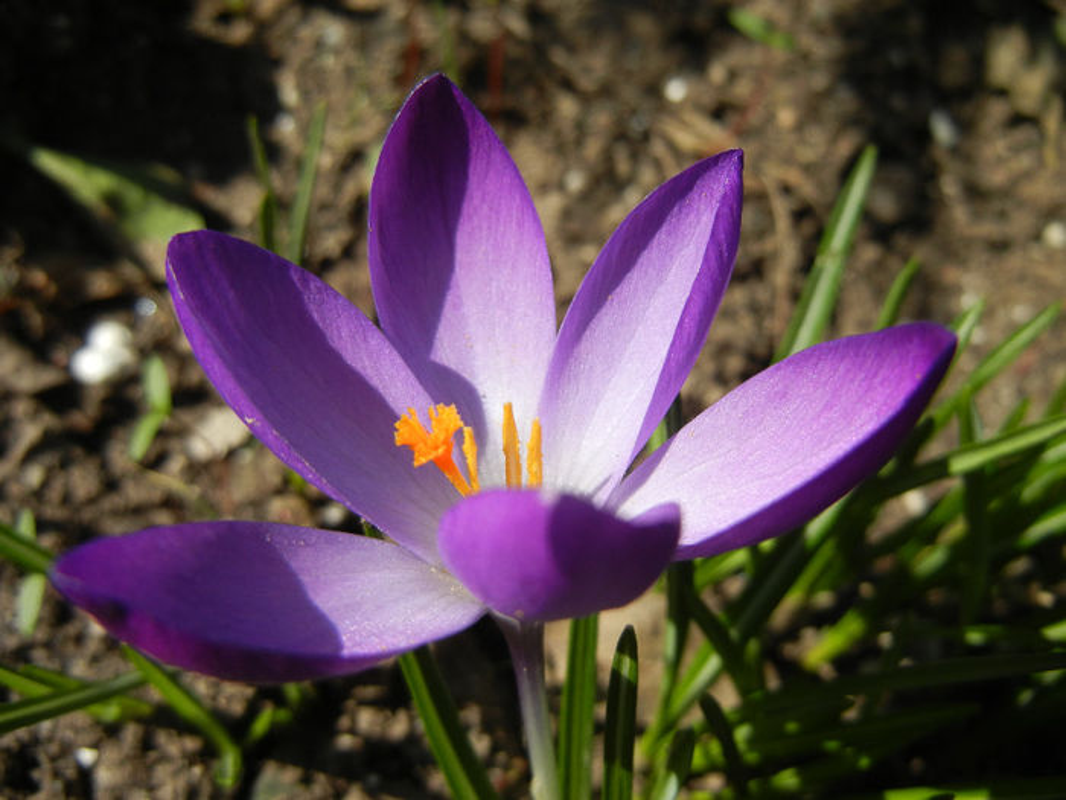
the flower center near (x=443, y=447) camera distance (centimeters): 12.1
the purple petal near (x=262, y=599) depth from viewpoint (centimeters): 10.9
